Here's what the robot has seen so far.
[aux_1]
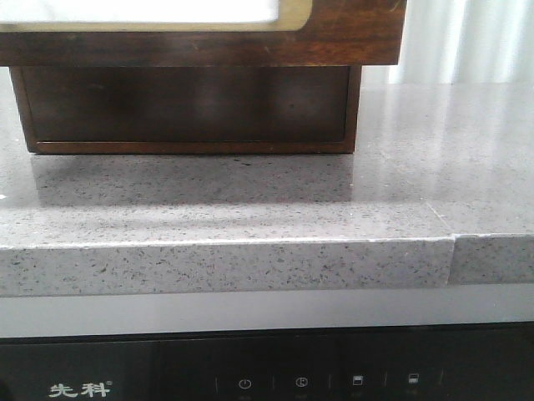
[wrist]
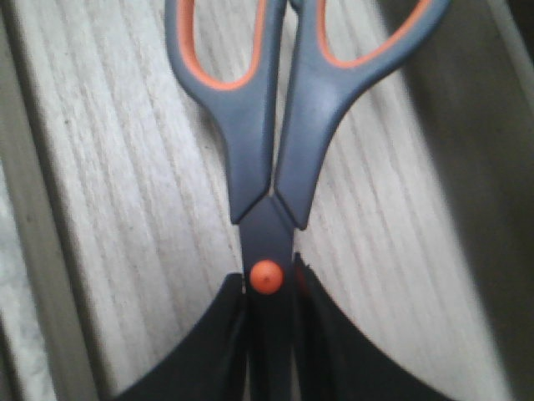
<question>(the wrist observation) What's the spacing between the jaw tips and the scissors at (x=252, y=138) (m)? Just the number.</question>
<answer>0.048</answer>
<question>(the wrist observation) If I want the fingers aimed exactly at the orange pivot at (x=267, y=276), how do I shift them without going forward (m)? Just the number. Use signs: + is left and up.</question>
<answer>0.002, 0.016</answer>
